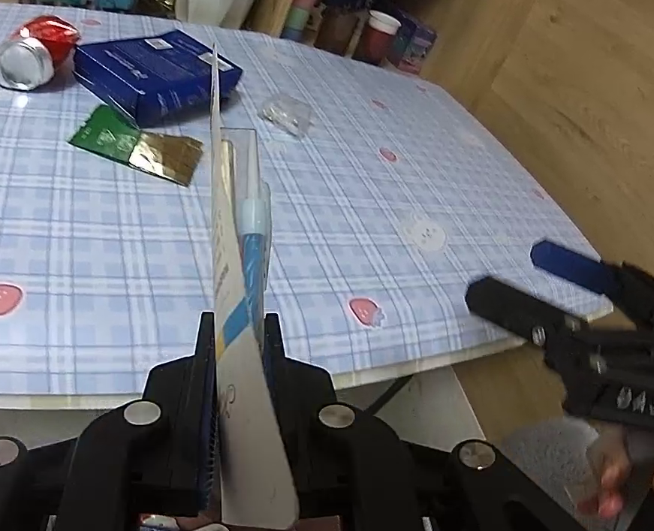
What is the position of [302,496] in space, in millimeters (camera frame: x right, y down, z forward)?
(-2, 37, 67)

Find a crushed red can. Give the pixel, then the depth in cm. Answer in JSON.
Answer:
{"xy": [34, 49], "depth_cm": 32.5}

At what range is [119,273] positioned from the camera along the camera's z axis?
0.915 ft

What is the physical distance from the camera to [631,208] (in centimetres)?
70.3

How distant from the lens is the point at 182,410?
0.08 meters

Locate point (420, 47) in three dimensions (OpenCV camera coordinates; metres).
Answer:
(0.227, -0.477, 0.947)

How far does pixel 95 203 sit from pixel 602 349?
0.33m

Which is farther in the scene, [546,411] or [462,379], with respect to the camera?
[462,379]

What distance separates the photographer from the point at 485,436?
0.98m

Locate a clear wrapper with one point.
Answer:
(286,116)

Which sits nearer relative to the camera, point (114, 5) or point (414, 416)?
point (114, 5)

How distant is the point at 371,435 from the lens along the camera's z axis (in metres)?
0.08

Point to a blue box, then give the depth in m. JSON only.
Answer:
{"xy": [158, 76], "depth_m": 0.394}

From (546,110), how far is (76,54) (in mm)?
865

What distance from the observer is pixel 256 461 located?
0.252 feet

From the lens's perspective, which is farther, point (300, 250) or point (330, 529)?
point (330, 529)

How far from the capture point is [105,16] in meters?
0.55

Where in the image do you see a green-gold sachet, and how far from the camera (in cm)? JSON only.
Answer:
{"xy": [134, 151], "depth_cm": 34.8}

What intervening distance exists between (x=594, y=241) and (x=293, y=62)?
63.7cm

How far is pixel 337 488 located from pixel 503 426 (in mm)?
1022

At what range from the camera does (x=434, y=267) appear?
0.44m
